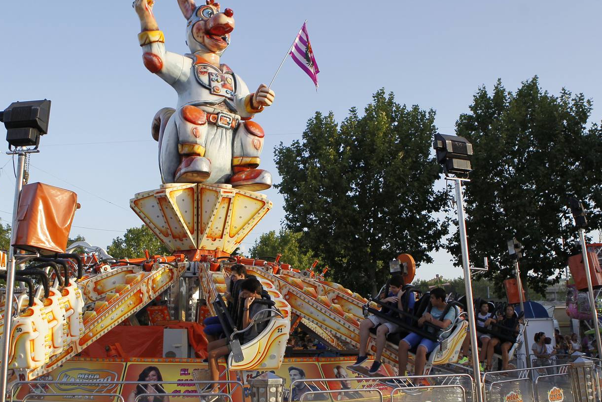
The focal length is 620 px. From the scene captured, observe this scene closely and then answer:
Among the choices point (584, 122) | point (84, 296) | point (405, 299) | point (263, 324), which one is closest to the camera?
point (263, 324)

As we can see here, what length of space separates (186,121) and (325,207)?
429 inches

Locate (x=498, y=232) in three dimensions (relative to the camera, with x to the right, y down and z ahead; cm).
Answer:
(709, 112, 2243)

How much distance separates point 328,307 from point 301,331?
269 inches

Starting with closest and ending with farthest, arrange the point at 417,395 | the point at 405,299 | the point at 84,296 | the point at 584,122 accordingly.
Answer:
the point at 417,395 → the point at 405,299 → the point at 84,296 → the point at 584,122

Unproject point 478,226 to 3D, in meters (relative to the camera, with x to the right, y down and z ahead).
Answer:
(6.60, 0.94, 23.20)

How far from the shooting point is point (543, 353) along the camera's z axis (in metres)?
13.5

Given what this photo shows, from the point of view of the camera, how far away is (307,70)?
16574 mm

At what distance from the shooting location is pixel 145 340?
37.0 feet

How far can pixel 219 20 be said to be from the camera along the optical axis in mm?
13936

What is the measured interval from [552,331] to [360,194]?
27.3ft

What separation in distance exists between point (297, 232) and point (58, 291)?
1666cm

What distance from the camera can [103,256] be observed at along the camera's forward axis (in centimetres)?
1931

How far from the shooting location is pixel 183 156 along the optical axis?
13534 millimetres

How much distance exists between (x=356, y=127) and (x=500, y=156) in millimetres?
5559

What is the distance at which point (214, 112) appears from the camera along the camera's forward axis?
13806 millimetres

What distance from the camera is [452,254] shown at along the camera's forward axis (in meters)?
24.3

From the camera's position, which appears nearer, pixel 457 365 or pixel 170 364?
pixel 170 364

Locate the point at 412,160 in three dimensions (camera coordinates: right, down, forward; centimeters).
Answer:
(422, -154, 2365)

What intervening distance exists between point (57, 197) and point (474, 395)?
524 cm

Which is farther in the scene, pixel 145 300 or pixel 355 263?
pixel 355 263

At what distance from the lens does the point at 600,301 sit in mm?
21944
